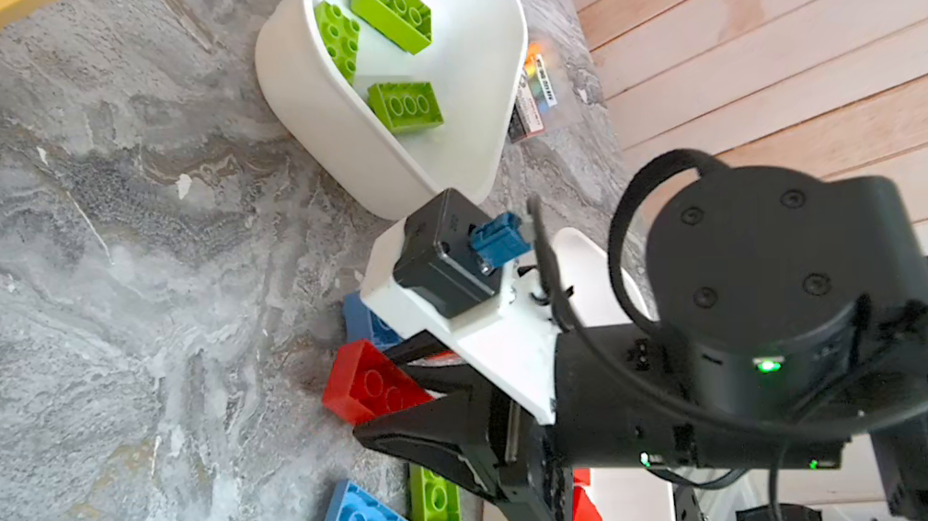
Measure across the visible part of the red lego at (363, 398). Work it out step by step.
Real size ~ 3.5 cm
Edges: (345, 420), (393, 364)
Apparent size = sqrt((393 - 345)**2 + (420 - 364)**2) = 74 px
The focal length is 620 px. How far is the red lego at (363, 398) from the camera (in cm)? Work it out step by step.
Distance = focal length * real size / apparent size = 620 * 3.5 / 74 = 29.3 cm
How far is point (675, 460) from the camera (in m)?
0.245
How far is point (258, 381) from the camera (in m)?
0.305
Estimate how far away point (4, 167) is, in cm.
24.6
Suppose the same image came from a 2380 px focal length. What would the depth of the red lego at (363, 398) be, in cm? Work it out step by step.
Distance = focal length * real size / apparent size = 2380 * 3.5 / 74 = 112.6 cm
